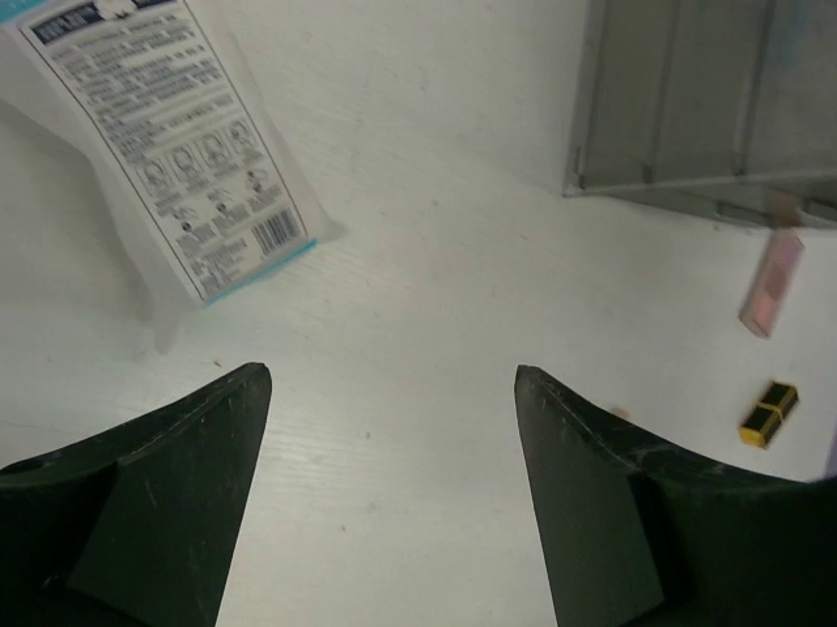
Question: Before grasping the white-blue sachet packet at (171, 145), should you move the gripper right? Write 1 for yes and 0 for no.
Answer: 0

Question: how far do I still have to push forward to be even with the white-blue sachet packet at (171, 145)
I need it in inches. Reply in plain English.
Answer: Estimated 3.3 inches.

